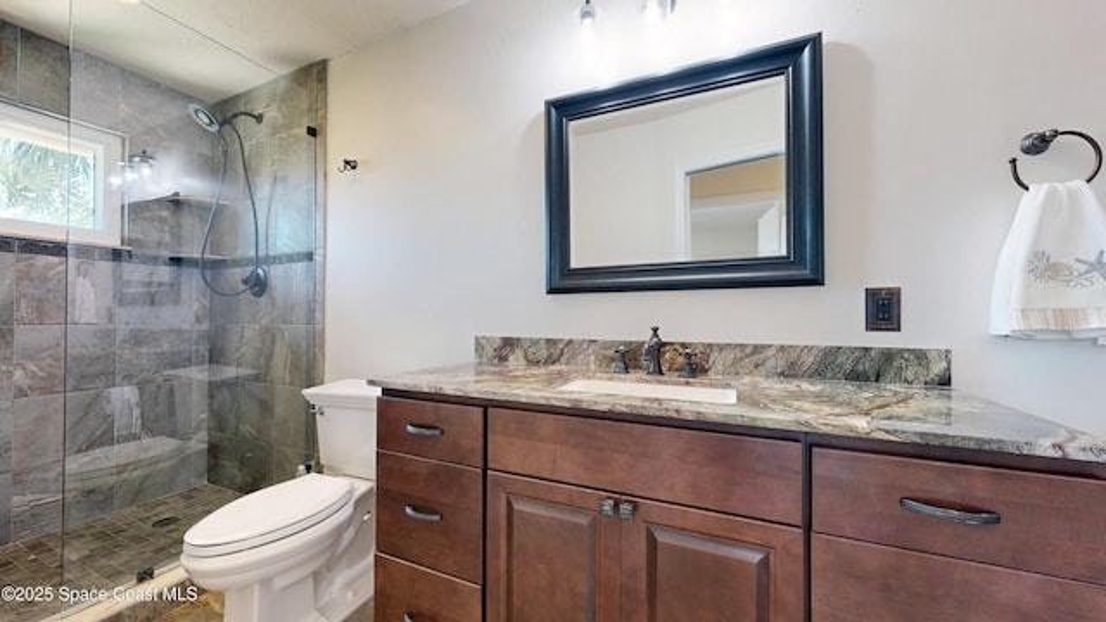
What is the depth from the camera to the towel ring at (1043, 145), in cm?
102.8
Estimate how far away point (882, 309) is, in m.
1.198
